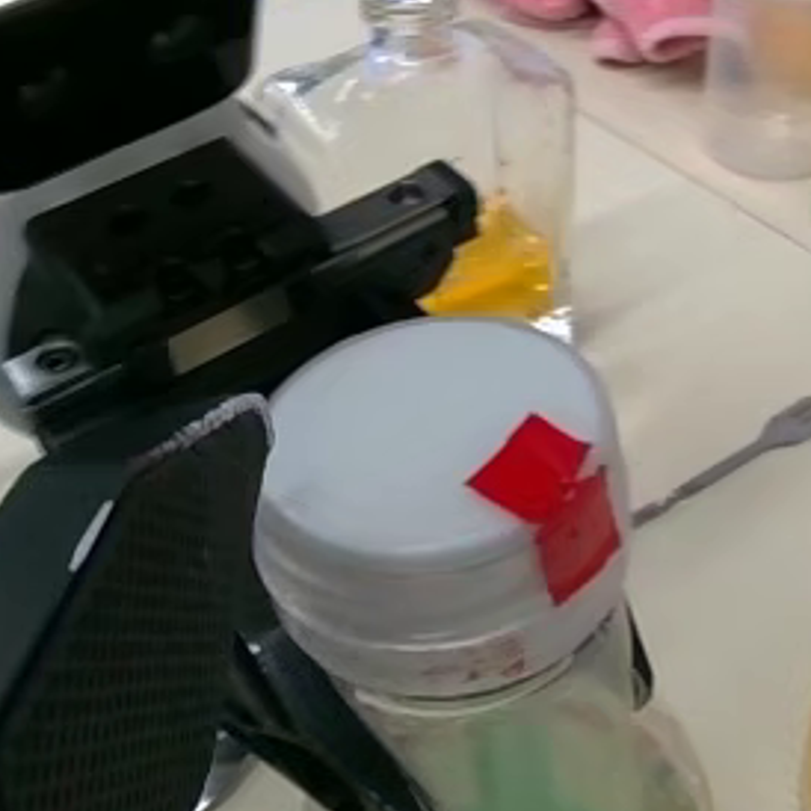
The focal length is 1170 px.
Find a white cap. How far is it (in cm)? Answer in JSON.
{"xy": [406, 581], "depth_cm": 10.8}
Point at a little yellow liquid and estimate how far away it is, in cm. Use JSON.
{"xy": [504, 273], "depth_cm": 38.6}
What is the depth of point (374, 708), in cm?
12.5
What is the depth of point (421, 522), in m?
0.110
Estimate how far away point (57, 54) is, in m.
0.129
